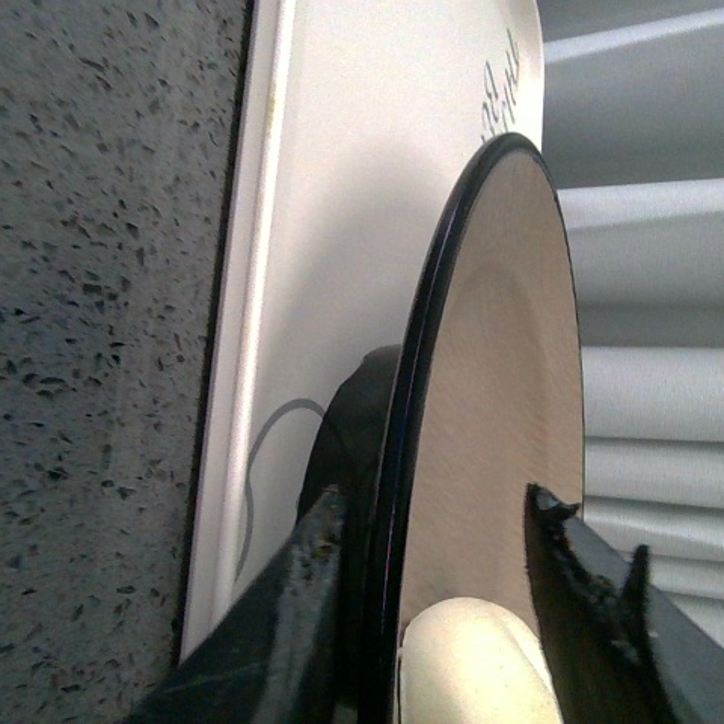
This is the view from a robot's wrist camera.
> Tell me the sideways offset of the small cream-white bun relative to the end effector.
right 0.4 in
